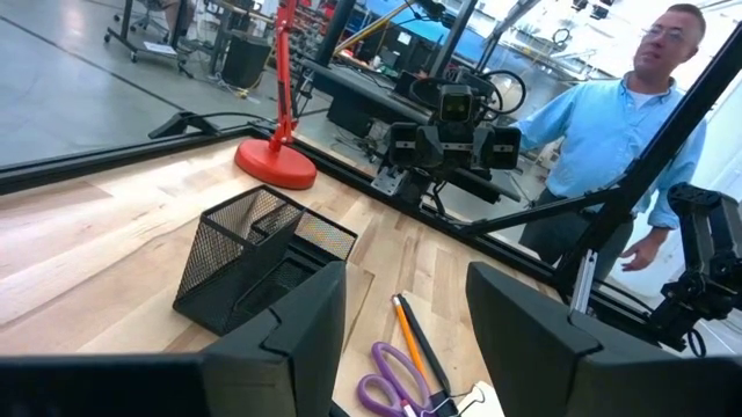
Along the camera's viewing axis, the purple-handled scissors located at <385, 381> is 34.9 cm out.
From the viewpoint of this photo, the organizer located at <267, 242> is 36.0 cm away.
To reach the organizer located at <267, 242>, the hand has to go left.
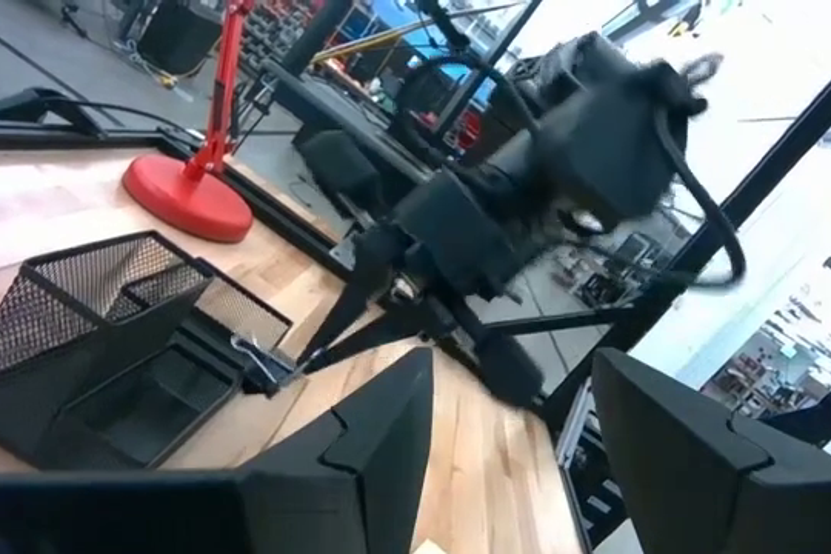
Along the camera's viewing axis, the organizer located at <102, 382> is 32.4 cm out.
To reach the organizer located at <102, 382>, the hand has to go left.
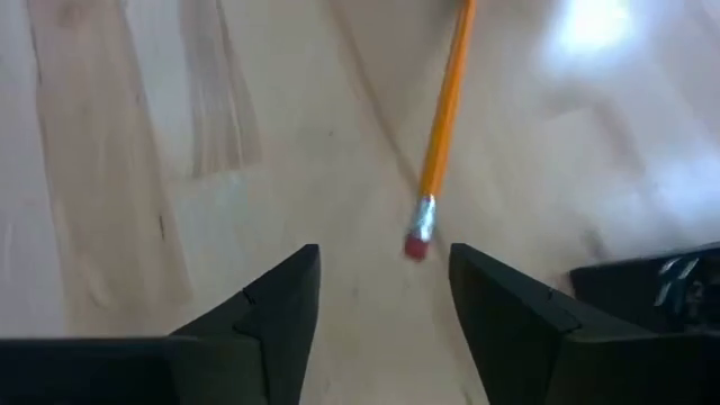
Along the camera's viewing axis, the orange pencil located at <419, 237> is 16.0 cm out.
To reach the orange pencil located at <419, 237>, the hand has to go right.
